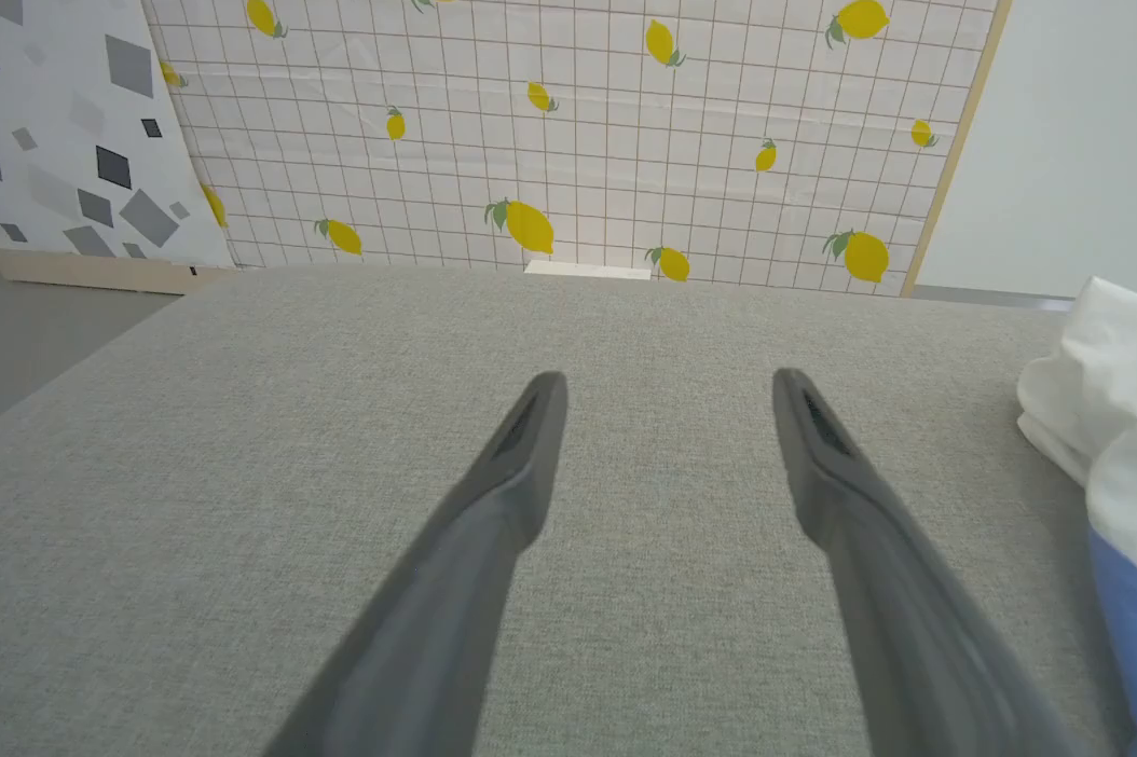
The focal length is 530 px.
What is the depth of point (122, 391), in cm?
27.7
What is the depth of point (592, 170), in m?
0.853
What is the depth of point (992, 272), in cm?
109.3
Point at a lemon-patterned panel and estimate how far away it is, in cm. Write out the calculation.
Position in the image: (610, 120)
Edges: (187, 138), (963, 138)
Size in the image = 963 - 187 = 776 px
Actual size: about 125.8 cm
Depth = focal length * actual size / size in the image = 530 * 125.8 / 776 = 85.9 cm
